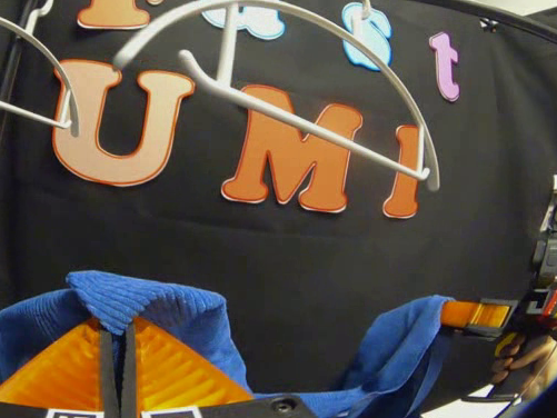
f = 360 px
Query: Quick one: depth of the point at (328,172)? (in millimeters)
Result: The camera is 945 millimetres from the point at (328,172).
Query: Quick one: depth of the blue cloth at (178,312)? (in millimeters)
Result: The camera is 153 millimetres from the blue cloth at (178,312).
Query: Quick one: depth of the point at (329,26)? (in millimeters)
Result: The camera is 267 millimetres from the point at (329,26).
